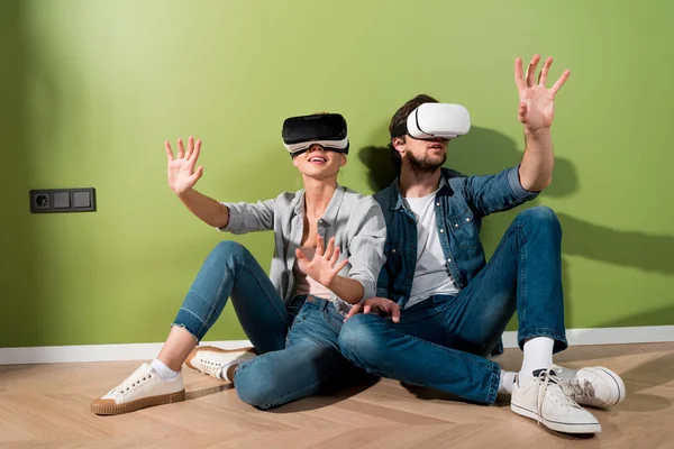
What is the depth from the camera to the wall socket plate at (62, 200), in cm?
233.6
